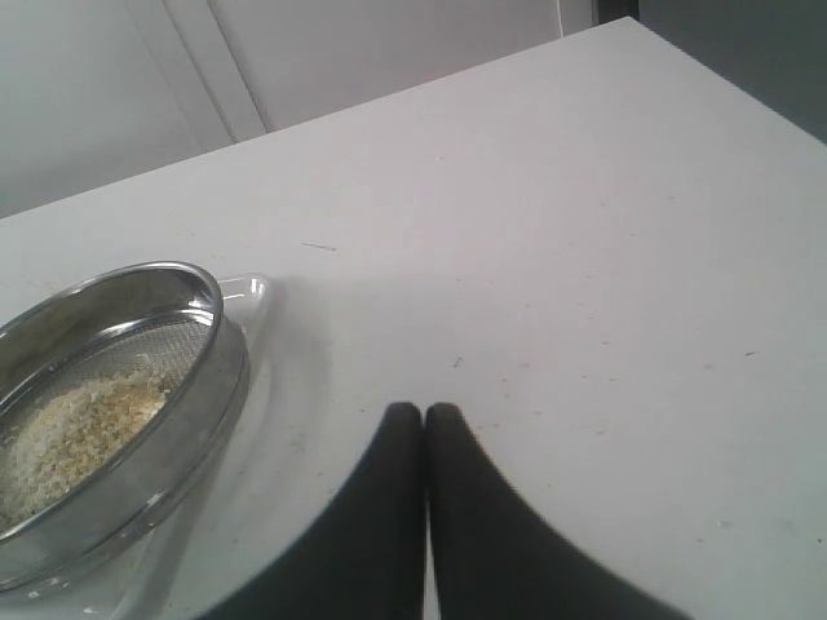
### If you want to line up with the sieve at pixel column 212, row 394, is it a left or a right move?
left

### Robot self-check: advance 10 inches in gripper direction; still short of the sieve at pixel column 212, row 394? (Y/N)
N

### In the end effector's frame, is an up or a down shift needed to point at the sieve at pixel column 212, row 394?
down

